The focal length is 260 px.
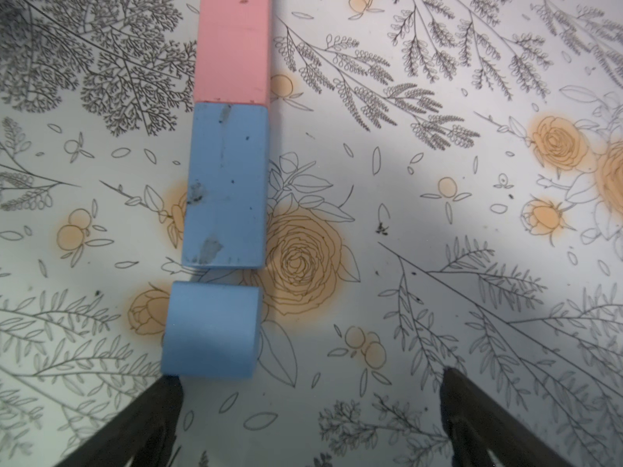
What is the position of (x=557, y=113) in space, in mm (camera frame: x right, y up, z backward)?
(130, 59, -141)

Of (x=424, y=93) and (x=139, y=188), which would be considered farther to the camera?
(x=424, y=93)

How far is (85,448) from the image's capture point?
63 millimetres

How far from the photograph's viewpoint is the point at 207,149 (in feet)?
0.34

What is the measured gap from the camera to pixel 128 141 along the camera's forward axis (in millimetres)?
117

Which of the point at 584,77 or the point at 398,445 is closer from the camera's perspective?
the point at 398,445

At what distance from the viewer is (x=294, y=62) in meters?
0.13

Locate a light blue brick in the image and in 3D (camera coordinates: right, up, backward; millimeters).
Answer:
(224, 185), at (-34, 17, -102)

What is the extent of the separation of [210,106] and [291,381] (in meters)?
0.11

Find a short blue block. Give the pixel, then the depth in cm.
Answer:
(210, 331), 9.2 cm

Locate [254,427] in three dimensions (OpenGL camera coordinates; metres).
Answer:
(-0.022, -0.070, -0.101)

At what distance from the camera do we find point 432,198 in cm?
12.5

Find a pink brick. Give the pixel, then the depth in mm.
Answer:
(232, 53), 113 mm

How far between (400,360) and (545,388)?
0.07 meters

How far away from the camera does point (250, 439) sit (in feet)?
0.33

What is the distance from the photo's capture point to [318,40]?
135 mm

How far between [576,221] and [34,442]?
0.25m

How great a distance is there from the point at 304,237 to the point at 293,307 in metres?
0.03

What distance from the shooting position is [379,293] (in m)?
0.12

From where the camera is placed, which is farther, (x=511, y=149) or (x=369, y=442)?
(x=511, y=149)
